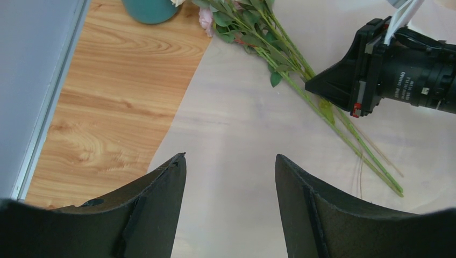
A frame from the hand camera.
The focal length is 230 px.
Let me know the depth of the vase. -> 375 millimetres
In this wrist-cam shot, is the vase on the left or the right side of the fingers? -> Left
